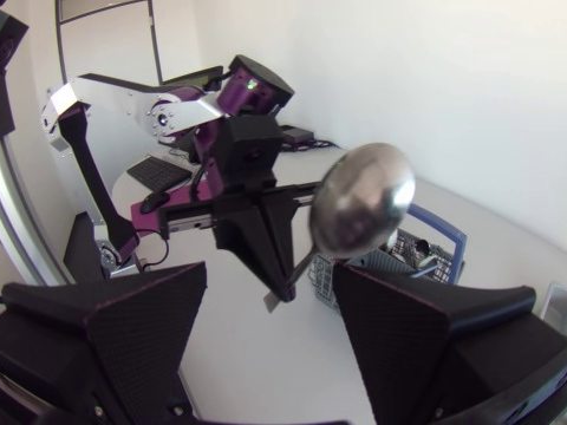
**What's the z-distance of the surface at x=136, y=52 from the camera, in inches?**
approx. 82.0 in

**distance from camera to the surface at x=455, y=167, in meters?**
approx. 0.736 m

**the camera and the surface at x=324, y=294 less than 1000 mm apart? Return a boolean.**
true

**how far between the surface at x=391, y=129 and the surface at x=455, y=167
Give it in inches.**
approx. 11.3 in

